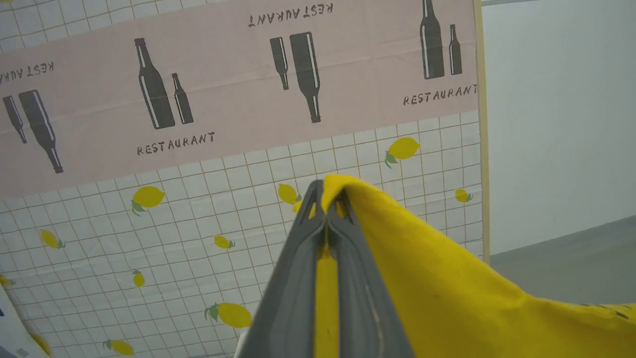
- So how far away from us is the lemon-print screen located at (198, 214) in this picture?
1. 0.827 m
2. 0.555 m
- 2.
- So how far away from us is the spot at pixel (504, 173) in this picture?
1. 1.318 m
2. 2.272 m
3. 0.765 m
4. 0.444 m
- 3.
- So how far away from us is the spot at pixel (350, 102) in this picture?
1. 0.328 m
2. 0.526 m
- 2.
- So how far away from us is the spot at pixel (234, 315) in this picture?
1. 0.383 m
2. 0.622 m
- 2.
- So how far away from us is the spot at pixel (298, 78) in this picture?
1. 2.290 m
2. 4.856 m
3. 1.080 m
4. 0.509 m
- 4.
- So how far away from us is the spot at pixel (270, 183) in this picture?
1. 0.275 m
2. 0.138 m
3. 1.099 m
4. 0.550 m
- 4.
